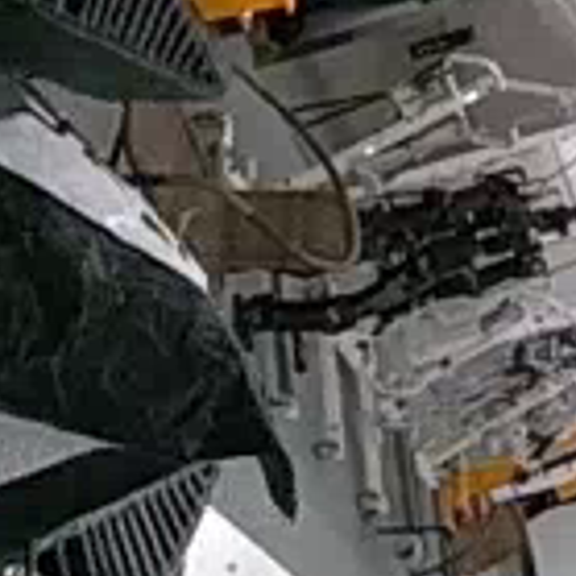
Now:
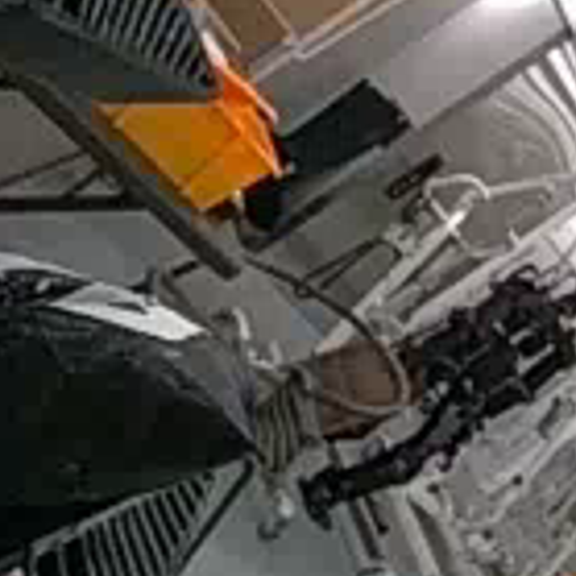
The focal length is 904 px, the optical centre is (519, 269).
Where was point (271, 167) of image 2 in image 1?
[286, 0]
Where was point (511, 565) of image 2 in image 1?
[414, 439]
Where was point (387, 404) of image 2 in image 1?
[333, 259]
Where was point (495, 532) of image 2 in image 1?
[408, 403]
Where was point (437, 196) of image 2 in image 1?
[455, 71]
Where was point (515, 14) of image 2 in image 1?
out of view
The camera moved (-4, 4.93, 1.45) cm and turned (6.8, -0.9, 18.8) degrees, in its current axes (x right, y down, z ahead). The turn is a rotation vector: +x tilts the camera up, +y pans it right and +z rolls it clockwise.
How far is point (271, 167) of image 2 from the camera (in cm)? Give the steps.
Match in image 1: (286, 0)
Lens distortion: small
Corrected for the turn = (286, 0) rotated by (-6.8, 0.9, -18.8) degrees = (251, 196)
Shift in y = 196 - 167 = 29 px
Pixels from centre = 196 - 269 = -73 px
Depth = (focal length * move down - pixels from centre * move ahead) / shift = (904 * 4.93 - (-73) * 1.45) / 29 = (4456.72 - (-105.85)) / 29 = 4562.57 / 29 = 157.3 cm
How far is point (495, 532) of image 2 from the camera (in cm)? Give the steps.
Match in image 1: (408, 403)
Lens distortion: small
Corrected for the turn = (408, 403) rotated by (-6.8, 0.9, -18.8) degrees = (487, 540)
Shift in x = 487 - 495 = -8 px, too small to triangulate
Depth ~ 541.7 cm
